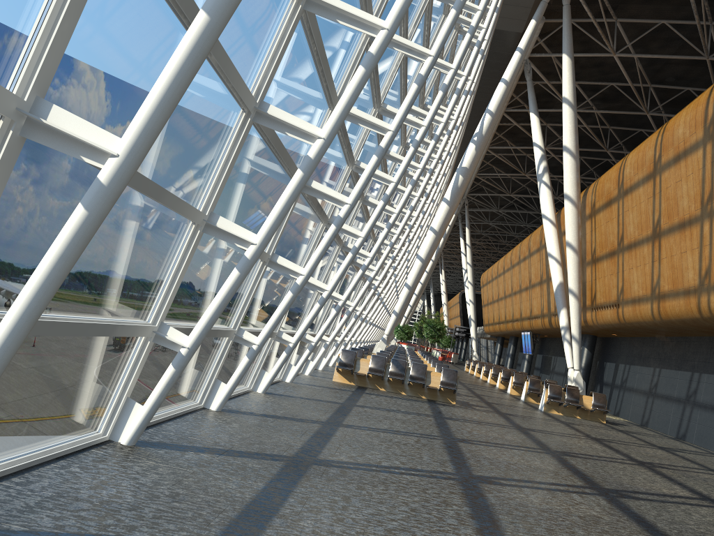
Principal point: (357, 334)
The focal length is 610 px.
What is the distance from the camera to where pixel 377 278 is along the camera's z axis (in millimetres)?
19050

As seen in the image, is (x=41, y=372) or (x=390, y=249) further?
(x=390, y=249)

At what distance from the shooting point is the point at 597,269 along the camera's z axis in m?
21.3

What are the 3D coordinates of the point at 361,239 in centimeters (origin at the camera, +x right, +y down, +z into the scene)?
(8, -170, 1091)

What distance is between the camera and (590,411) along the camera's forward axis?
18.8 m

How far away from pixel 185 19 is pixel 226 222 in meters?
1.94

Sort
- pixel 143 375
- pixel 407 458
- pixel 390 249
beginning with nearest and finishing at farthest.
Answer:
pixel 143 375
pixel 407 458
pixel 390 249

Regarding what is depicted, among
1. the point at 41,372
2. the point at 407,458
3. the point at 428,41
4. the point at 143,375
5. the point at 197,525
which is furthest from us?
the point at 428,41

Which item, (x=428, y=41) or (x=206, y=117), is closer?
(x=206, y=117)

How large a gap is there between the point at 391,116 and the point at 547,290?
1966 cm

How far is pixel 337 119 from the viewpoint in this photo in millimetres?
5522

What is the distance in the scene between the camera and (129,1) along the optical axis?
3433 millimetres

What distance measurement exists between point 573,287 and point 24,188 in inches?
853

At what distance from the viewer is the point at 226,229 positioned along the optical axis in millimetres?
5645

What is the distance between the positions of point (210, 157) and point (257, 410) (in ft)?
14.9

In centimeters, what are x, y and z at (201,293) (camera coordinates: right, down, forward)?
(-167, -45, 663)

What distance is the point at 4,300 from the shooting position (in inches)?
139

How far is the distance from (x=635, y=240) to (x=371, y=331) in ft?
54.7

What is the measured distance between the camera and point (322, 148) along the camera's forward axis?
5536 millimetres

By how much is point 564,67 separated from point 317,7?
60.6ft

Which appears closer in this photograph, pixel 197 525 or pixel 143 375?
pixel 197 525

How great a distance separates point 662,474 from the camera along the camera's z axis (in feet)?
33.3

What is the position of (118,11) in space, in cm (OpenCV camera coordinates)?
(-131, -178, 338)
